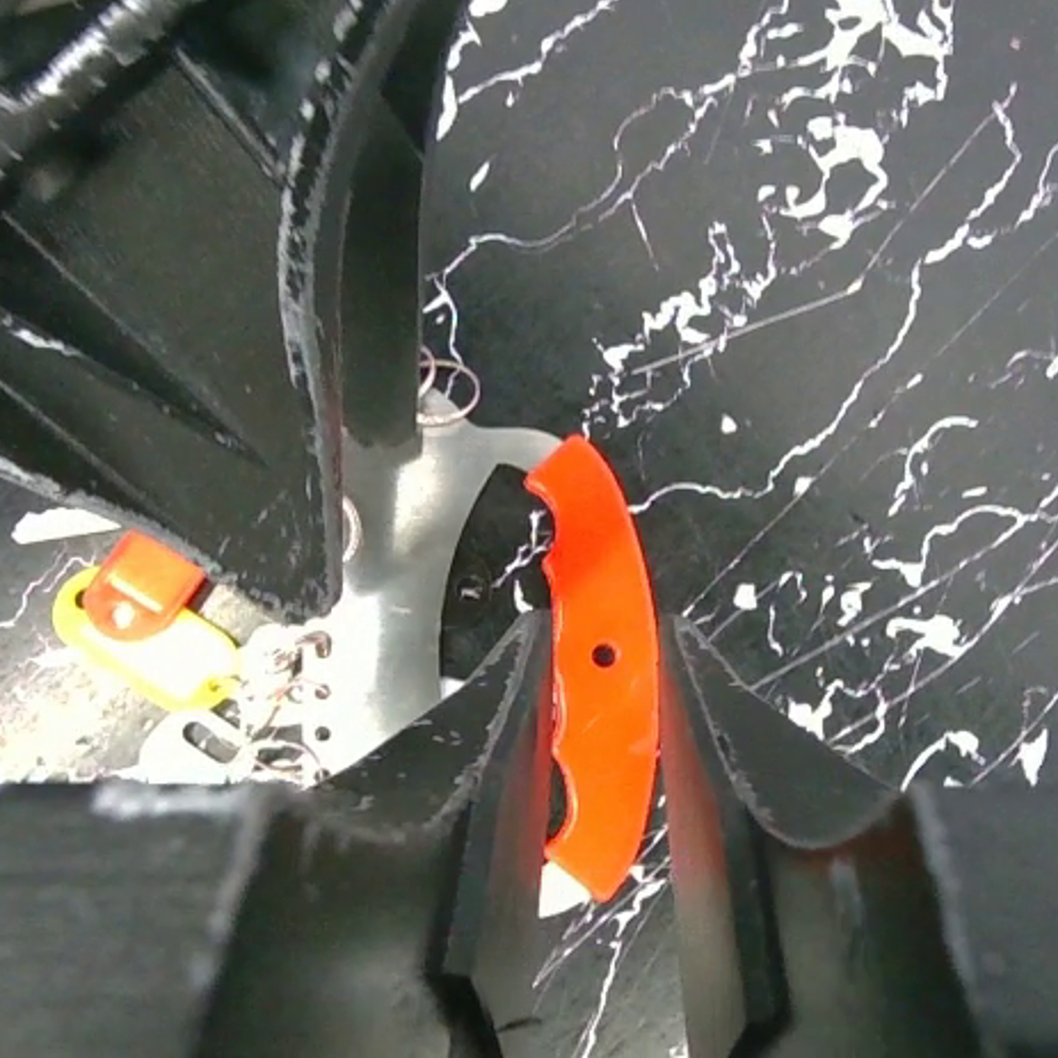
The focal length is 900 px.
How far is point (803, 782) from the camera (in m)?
0.080
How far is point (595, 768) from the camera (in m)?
0.227
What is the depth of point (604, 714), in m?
0.229
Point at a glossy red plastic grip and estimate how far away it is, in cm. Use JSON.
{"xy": [602, 611], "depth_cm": 23.4}
